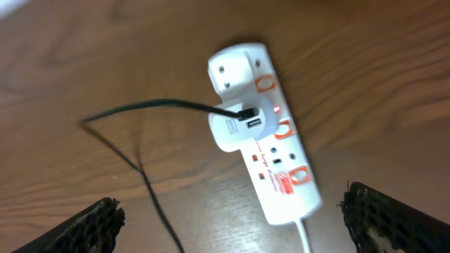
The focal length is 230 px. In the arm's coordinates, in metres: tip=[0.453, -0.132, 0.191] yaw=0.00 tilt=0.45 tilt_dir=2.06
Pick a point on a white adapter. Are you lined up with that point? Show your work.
White adapter: at (263, 135)
Where the gripper would land: (257, 151)
Offset right in the picture ≈ 0.008 m
Offset up in the picture ≈ 0.020 m
Picture right, in the arm's axes = (cos(yaw), sin(yaw)) = (cos(0.00), sin(0.00)) = (1.000, 0.000)
Picture up, in the arm's axes = (-sin(yaw), cos(yaw)) = (0.000, 1.000)
Move = offset right × picture right + offset up × picture up = 0.008 × (1.000, 0.000) + 0.020 × (0.000, 1.000) = (0.008, 0.020) m
New position = tip + move = (0.453, -0.132) + (0.008, 0.020) = (0.461, -0.112) m
Length of the move = √(0.008² + 0.020²) = 0.022 m
Lined up (within 0.02 m)? 0.022 ≥ 0.02, so no
